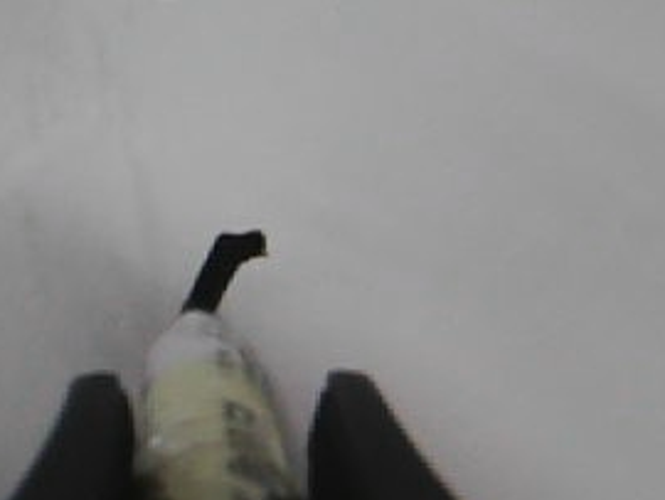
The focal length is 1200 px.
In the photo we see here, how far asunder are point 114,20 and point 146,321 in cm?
4.8

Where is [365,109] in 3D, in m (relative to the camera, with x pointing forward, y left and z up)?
(0.172, -0.005, 0.020)

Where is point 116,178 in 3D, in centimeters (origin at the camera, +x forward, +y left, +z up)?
(18.8, 3.4, 1.1)

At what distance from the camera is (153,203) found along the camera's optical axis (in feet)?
0.610

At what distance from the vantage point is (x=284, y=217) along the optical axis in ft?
0.585

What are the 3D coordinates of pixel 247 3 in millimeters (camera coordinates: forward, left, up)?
(177, 13, 37)

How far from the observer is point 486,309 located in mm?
169

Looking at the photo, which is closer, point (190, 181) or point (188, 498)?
point (188, 498)

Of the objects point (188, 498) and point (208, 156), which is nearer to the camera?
point (188, 498)

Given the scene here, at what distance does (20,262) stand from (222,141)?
0.042m

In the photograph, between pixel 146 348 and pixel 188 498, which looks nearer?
pixel 188 498

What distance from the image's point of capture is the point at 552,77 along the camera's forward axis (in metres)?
0.163

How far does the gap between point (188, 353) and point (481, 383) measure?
5.2cm

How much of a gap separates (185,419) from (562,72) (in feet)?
0.243

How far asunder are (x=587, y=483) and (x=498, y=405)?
0.049ft

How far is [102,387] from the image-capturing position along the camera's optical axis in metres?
0.112

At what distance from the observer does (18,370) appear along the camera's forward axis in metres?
0.199

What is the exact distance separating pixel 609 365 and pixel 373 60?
0.052 m

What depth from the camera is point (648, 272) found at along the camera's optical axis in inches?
6.32

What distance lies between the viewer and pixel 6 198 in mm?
195

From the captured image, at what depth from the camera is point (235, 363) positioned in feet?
0.449
